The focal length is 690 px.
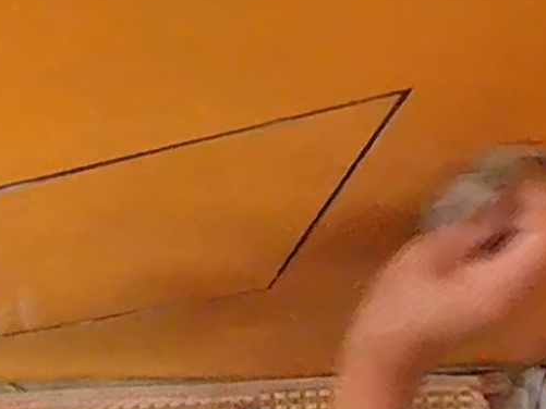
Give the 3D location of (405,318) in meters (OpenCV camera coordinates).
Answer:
(0.070, 0.059, 0.353)

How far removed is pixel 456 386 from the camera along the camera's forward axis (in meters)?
0.620

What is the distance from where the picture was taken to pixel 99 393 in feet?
2.139

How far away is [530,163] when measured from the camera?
1.118ft

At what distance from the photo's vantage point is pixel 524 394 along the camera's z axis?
0.623 meters

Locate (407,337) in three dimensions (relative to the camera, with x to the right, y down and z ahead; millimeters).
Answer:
(70, 69, 352)

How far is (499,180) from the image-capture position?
1.145 feet

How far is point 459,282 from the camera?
345 millimetres

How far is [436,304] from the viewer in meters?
0.348

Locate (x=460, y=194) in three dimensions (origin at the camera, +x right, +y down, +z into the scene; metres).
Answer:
(0.099, -0.005, 0.360)

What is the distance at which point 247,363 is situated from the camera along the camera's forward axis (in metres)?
0.648

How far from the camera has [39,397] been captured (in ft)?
2.143
